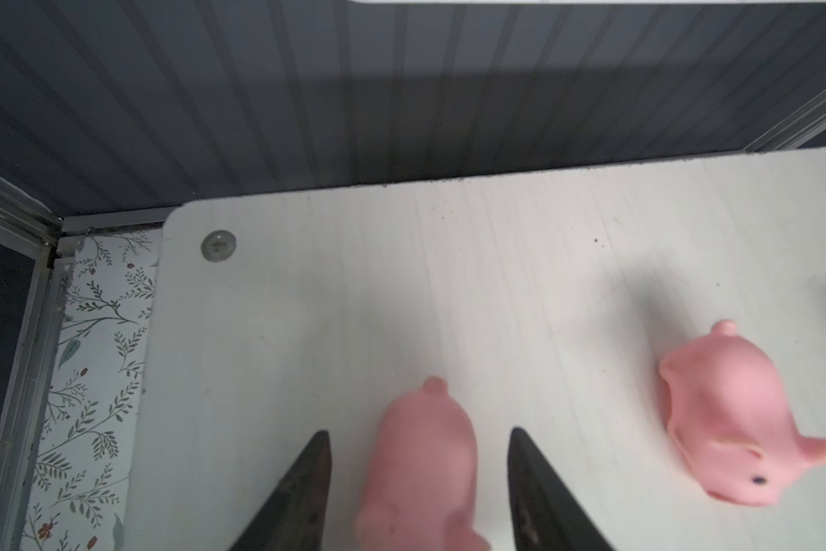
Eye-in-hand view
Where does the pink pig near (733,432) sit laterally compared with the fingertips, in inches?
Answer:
Roughly 3.5 in right for the pink pig near (733,432).
